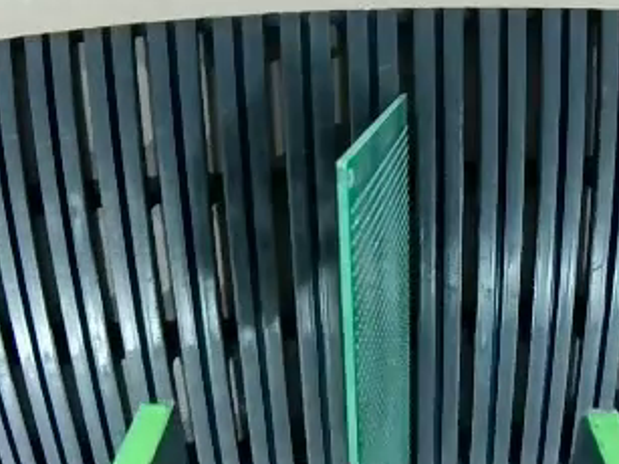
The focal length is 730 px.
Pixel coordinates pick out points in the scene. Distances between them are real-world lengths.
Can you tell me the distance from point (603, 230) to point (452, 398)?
0.06 m

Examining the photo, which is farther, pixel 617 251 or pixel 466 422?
pixel 466 422

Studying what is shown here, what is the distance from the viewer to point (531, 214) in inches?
7.24

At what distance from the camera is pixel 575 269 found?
0.610 feet

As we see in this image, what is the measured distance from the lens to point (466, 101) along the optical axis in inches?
6.85

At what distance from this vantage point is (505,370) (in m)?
0.19

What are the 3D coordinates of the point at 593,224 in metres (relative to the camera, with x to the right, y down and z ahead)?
(0.075, -0.002, 0.181)

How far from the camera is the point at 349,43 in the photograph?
167 mm

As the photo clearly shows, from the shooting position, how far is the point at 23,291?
188mm

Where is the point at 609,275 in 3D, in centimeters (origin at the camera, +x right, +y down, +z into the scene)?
(8.2, 1.2, 18.7)

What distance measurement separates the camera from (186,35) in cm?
16.6

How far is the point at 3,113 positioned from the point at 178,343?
0.08 m

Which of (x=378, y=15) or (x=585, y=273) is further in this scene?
(x=585, y=273)

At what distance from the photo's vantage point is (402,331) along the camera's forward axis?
185 mm

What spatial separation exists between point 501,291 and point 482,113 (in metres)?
0.05

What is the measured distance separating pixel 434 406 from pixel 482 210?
5.8 cm

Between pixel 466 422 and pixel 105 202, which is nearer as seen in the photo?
pixel 105 202

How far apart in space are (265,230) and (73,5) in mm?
81

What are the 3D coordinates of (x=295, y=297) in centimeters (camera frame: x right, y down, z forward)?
(-0.4, 1.7, 19.0)

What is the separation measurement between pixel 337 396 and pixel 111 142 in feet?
0.30

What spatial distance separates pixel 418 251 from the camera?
0.18 metres
